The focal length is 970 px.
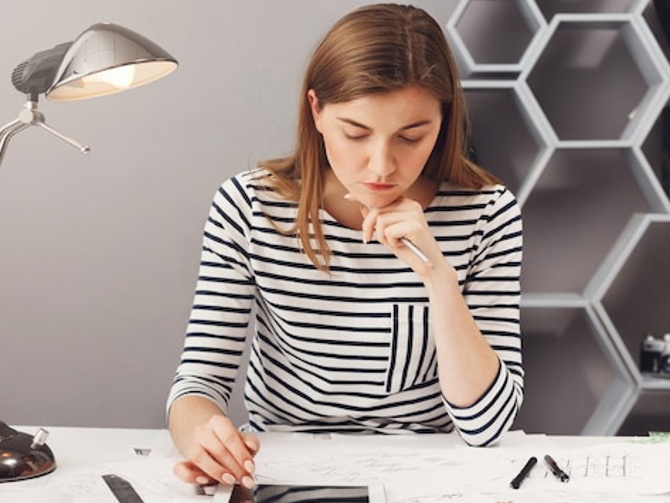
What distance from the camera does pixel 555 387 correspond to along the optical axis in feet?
8.54

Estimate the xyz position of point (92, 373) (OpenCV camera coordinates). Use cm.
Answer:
(-63, 32, 253)

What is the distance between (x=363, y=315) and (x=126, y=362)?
1213 mm

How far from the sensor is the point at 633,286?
2592mm

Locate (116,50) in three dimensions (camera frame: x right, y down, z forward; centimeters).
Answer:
(-25, -23, 109)

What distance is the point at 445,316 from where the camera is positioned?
4.42 ft

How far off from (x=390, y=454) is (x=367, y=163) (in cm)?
40

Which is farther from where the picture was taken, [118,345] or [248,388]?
[118,345]

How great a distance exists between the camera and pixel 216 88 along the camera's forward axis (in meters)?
2.48

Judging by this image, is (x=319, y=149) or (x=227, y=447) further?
(x=319, y=149)

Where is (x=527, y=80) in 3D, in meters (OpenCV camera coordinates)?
(0.50, -0.45, 2.52)

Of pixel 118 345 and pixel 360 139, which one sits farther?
pixel 118 345

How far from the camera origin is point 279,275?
58.6 inches

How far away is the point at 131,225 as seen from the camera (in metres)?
2.50

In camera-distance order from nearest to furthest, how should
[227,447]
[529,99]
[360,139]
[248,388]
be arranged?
[227,447] < [360,139] < [248,388] < [529,99]

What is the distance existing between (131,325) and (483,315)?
127 centimetres

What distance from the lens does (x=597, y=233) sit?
2566 mm

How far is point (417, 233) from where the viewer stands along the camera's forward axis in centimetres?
133

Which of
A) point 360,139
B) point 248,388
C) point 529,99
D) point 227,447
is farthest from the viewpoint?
point 529,99

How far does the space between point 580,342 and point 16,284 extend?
4.89ft

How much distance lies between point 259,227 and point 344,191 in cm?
16

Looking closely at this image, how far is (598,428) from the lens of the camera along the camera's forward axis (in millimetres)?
2446

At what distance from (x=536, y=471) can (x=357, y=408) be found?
0.36 m
